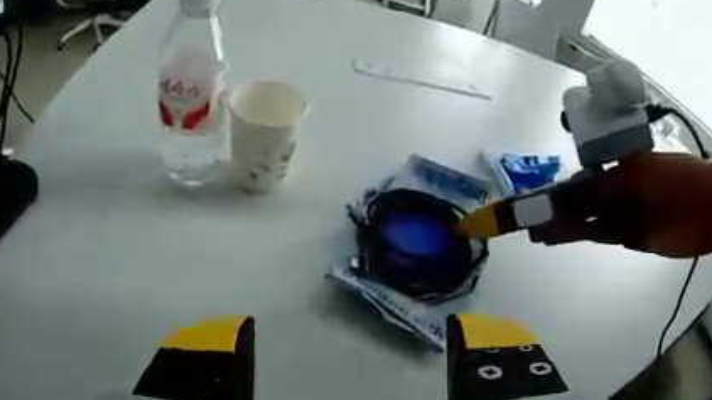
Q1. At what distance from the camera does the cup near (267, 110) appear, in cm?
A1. 30.5

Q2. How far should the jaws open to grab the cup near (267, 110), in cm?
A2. 5.2

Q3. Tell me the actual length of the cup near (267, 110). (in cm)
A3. 9.7

